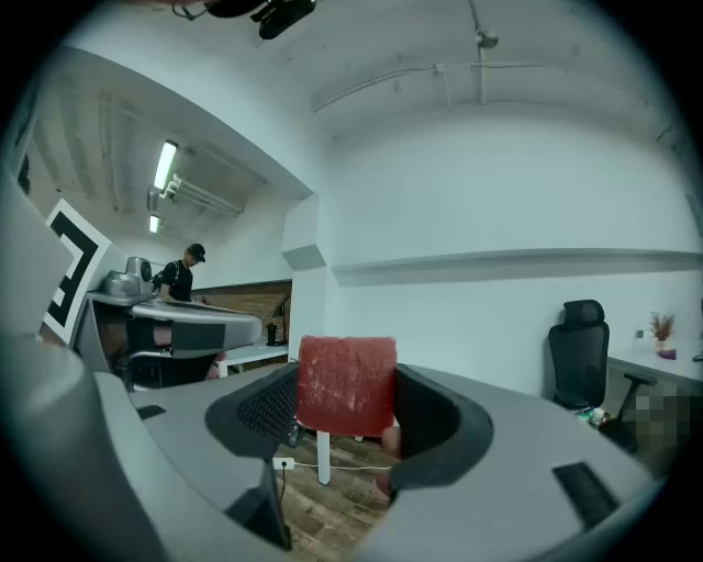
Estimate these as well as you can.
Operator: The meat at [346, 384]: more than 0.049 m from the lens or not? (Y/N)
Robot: Y
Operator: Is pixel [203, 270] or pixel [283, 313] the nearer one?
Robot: pixel [283, 313]
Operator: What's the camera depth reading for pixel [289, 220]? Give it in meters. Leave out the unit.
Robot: 1.44
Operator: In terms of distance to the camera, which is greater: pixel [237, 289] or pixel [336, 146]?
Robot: pixel [237, 289]
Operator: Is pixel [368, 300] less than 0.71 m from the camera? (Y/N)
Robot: N
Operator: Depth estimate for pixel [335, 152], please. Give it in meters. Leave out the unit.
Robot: 1.56
